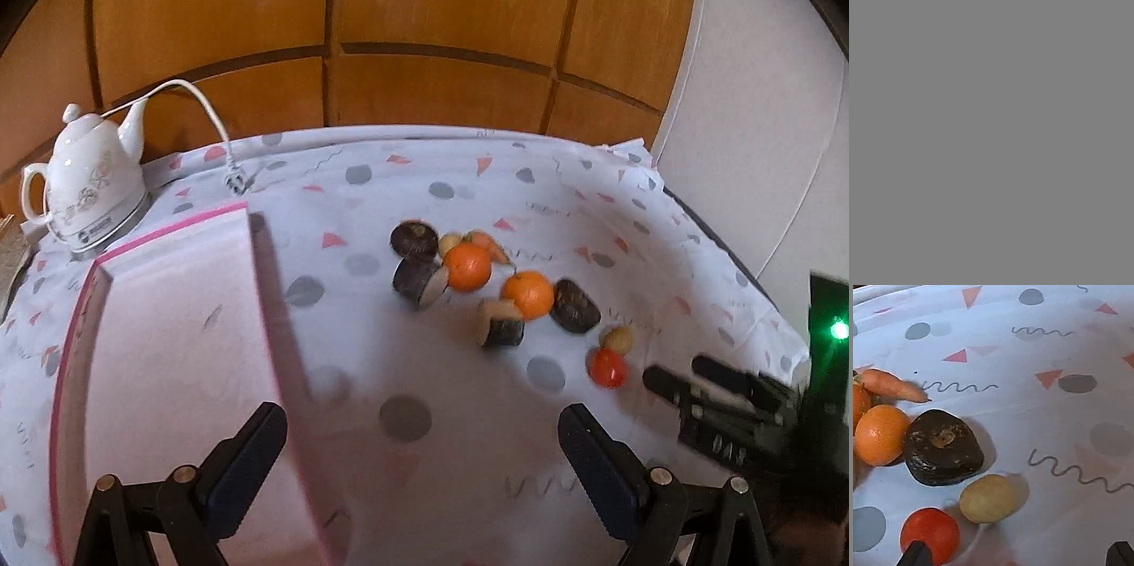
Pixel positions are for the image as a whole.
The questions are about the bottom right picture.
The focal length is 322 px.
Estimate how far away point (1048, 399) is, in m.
0.240
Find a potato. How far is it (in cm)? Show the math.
Position in the image: (988, 498)
Endpoints: (962, 513), (1014, 487)
Size in the image = √((1014 - 962)² + (513 - 487)²) = 58 px
Actual size ≈ 3.0 cm
Depth = focal length · actual size / size in the image = 322 · 3.0 / 58 = 16.7 cm
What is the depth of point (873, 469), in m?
0.202
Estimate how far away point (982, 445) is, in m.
0.212
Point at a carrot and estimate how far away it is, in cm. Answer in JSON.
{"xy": [896, 384], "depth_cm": 23.7}
